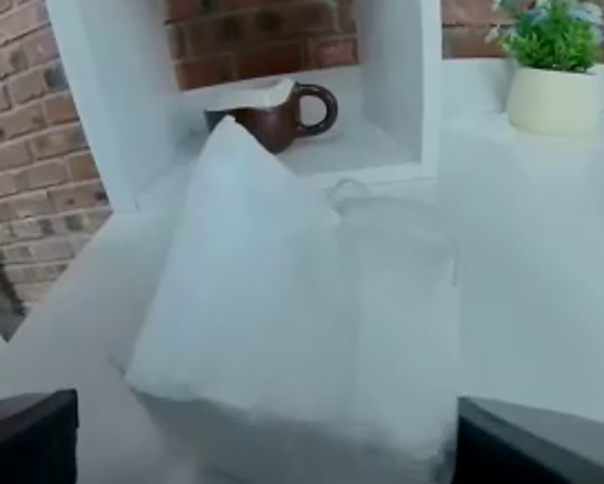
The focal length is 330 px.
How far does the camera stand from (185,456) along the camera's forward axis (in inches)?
4.19

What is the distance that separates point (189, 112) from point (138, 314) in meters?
0.369

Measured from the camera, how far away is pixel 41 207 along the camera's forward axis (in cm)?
59.5

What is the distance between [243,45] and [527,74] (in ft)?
1.338

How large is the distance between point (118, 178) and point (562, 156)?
0.442m

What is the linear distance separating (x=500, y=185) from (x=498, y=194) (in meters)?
0.018

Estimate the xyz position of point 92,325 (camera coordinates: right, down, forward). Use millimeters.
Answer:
(-118, 48, 165)

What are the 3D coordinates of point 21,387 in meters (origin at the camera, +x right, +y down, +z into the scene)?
(-0.141, 0.076, 0.128)

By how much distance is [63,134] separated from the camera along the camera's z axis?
522mm

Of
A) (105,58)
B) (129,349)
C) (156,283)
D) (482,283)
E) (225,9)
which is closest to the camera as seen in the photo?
(129,349)

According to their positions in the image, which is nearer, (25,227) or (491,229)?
(491,229)

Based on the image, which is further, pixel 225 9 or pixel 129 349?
pixel 225 9

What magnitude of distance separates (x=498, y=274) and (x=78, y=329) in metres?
0.237

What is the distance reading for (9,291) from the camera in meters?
0.709

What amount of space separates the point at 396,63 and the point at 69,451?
0.353 meters

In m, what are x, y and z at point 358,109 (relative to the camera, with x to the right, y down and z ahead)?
(0.082, -0.185, 0.456)

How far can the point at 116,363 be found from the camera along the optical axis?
0.468 feet

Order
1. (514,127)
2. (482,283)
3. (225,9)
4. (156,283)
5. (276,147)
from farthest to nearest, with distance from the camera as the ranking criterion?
(225,9)
(514,127)
(276,147)
(156,283)
(482,283)

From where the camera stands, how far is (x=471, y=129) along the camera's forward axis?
38.9cm

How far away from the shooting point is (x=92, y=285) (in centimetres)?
19.6

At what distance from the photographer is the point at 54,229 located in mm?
625

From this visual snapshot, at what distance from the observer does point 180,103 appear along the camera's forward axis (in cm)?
43.0

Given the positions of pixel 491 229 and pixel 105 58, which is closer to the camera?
pixel 491 229
